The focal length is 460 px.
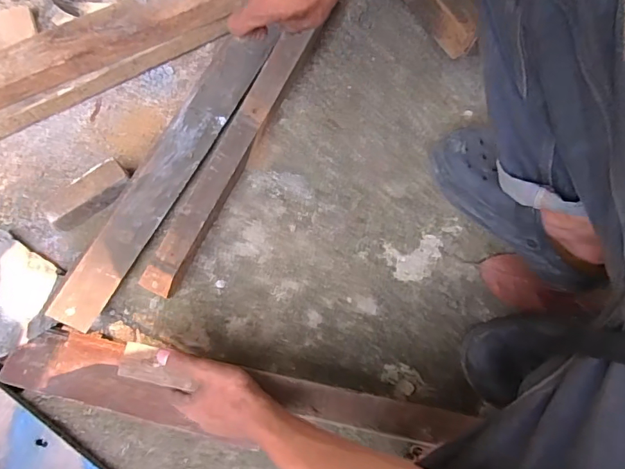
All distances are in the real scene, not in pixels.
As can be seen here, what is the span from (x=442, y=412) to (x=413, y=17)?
1.913 feet

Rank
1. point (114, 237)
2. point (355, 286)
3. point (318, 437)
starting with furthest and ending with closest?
1. point (355, 286)
2. point (114, 237)
3. point (318, 437)

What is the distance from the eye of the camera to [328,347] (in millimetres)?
616

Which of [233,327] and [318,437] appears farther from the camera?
[233,327]

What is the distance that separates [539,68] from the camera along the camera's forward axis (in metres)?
0.41

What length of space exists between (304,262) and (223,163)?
0.570 feet

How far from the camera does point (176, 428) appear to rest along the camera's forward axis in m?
0.56

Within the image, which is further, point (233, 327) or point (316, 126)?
point (316, 126)

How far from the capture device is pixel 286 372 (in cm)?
60.4

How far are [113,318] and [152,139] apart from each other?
263 millimetres

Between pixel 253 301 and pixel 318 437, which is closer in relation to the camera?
pixel 318 437

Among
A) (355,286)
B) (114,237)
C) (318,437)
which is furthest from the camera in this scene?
(355,286)

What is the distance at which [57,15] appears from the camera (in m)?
0.67

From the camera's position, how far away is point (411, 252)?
0.65 meters

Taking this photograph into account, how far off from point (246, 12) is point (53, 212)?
36.7 cm

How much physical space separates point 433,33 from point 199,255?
0.49 meters

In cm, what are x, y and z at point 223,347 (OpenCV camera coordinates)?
(-11.8, 15.0, 60.5)

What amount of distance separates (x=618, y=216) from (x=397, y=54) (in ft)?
1.43

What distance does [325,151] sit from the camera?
67.5cm

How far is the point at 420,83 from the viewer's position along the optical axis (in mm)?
711

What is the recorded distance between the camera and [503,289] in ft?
2.12

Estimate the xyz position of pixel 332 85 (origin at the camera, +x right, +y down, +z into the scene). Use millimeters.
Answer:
(29, -226, 697)

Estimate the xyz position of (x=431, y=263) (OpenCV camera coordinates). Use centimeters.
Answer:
(16.4, 4.0, 65.0)
